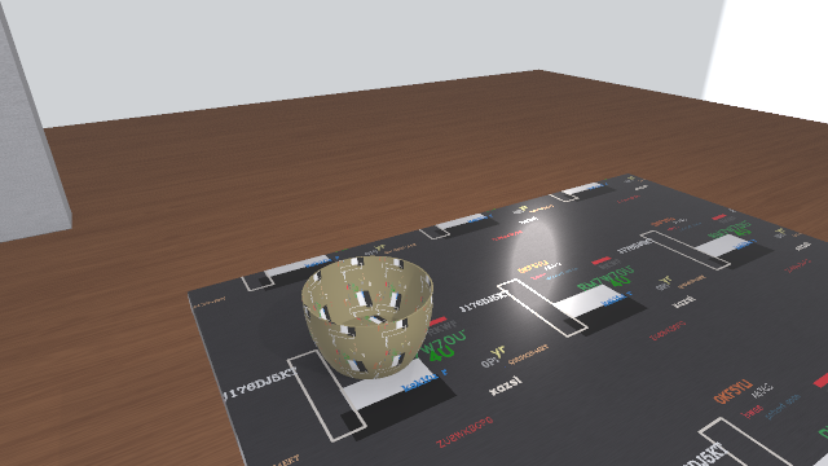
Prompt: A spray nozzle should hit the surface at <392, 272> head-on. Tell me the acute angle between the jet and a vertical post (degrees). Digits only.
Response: 86

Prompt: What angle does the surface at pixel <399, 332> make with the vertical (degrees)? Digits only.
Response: 3

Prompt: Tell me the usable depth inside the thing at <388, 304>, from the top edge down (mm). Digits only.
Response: 73

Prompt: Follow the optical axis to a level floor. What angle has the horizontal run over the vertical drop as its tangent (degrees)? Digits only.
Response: 64

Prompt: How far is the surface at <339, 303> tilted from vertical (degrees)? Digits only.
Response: 16

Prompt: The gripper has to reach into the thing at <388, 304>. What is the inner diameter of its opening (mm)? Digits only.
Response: 134

